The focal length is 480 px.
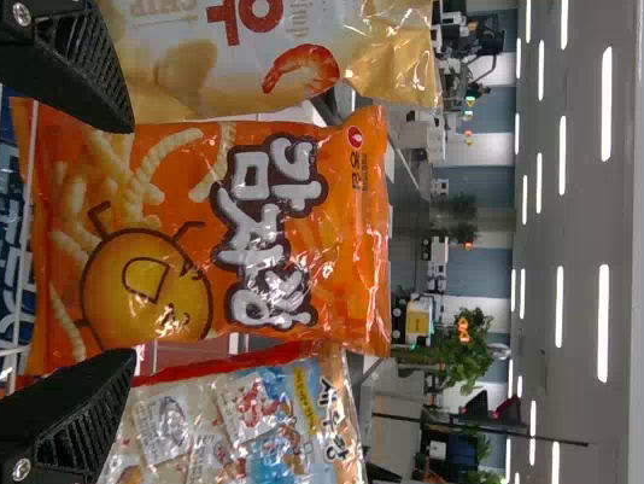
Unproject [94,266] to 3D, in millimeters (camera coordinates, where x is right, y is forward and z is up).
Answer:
(-133, 276, -14)

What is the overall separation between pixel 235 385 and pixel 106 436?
0.17m

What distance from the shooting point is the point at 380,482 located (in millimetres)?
4368

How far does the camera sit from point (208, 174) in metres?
0.28

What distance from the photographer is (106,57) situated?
139mm

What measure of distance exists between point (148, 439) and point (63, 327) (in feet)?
0.28

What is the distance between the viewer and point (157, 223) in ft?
0.91

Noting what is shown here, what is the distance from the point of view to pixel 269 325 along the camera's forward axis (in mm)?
294

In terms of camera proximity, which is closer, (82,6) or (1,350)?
(82,6)

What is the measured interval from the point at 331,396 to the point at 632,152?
0.24 metres

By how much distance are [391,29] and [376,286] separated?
165 mm

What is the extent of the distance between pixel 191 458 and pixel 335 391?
3.98 inches

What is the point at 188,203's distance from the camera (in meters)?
0.28

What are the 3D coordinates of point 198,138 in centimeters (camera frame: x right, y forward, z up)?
(-7.5, 28.6, 6.3)

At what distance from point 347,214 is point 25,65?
0.670 feet

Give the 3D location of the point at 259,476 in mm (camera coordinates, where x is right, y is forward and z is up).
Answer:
(-38, 292, -145)

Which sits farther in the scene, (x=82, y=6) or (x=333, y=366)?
(x=333, y=366)

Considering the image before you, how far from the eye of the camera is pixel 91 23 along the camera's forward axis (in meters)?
0.13

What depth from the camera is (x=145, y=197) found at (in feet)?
0.91

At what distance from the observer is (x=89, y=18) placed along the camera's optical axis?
128mm

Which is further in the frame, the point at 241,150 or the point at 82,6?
the point at 241,150
